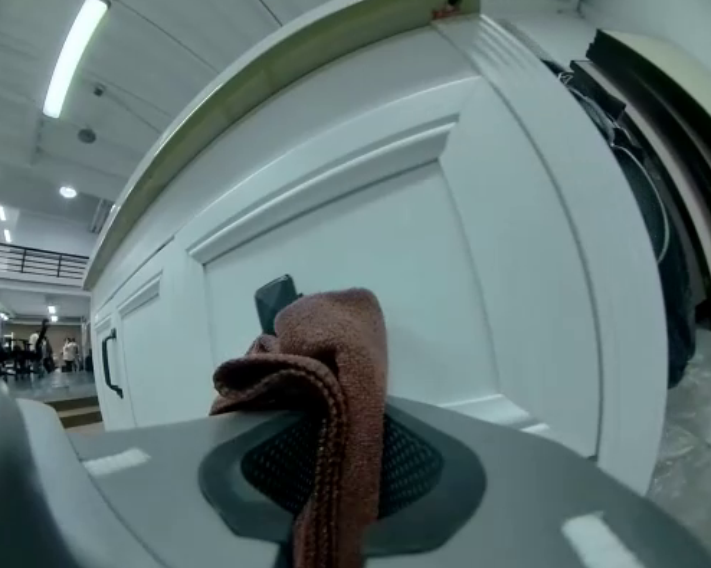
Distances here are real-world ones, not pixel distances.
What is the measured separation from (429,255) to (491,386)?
7.1 centimetres

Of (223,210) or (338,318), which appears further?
(223,210)

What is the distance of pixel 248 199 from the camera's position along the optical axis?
0.147 metres

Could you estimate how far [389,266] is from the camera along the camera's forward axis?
11.3cm

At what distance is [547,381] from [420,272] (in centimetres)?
8.2

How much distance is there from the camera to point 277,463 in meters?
0.062

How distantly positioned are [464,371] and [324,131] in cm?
16.9

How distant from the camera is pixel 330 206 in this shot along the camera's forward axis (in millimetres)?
129

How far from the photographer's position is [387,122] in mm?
111

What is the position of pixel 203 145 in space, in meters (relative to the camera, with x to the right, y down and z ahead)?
(-0.173, -0.159, 0.195)

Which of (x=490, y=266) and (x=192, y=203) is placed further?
(x=192, y=203)

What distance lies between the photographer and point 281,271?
0.139 m

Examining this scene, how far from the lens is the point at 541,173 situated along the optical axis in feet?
0.270

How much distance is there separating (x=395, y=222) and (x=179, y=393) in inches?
10.08

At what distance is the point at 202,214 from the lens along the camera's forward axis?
0.171m

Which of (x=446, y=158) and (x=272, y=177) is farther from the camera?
(x=272, y=177)

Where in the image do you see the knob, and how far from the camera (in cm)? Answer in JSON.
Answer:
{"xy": [272, 302], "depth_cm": 11.5}

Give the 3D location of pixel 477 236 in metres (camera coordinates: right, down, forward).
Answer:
(0.058, -0.023, 0.095)

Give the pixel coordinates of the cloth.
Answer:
(320, 403)
